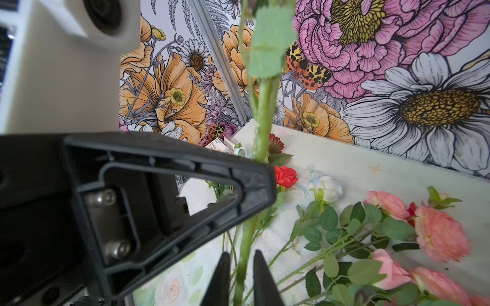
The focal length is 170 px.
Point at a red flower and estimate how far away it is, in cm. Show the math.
Location: (286, 176)
Edges: (284, 166), (288, 187)
Size in the image = √((288 - 284)² + (187 - 166)²) = 21 px
Actual size ≈ 5.7 cm
Distance from the camera = focal length · actual size / size in the image = 170 · 5.7 / 21 = 46.1 cm
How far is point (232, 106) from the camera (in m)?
0.790
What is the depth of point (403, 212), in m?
0.301
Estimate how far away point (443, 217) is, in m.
0.262
